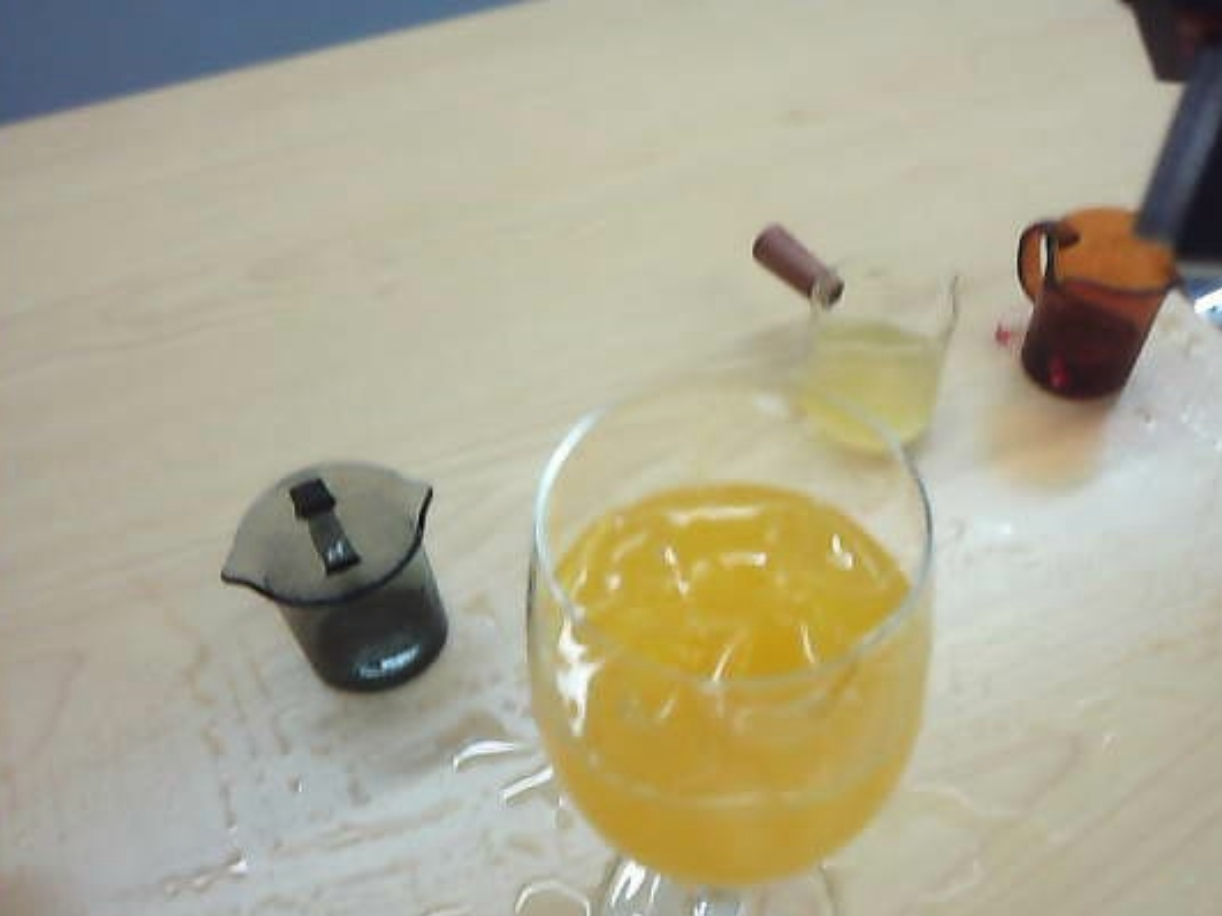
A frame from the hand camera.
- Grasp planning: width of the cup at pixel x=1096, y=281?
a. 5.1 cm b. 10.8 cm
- a
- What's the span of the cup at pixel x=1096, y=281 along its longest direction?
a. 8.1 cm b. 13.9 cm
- a
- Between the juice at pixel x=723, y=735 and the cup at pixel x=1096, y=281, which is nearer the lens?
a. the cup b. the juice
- b
